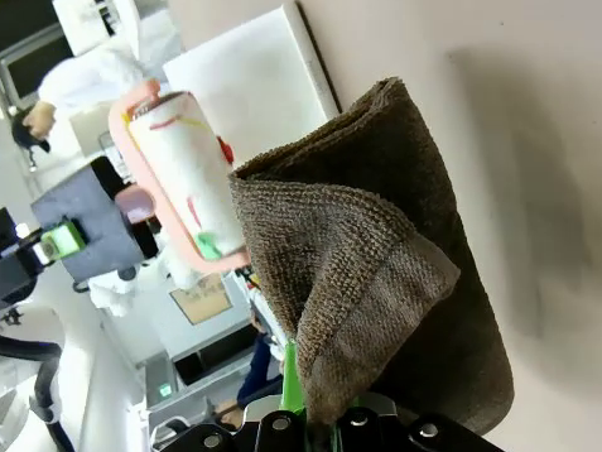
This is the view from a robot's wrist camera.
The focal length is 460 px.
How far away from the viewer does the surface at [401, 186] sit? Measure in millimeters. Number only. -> 130
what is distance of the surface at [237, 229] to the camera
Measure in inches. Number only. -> 11.3
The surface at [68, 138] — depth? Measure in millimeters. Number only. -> 4765
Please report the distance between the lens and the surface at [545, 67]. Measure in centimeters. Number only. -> 13.4
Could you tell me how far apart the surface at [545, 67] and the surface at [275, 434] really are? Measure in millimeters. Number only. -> 140
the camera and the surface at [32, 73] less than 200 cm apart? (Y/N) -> N
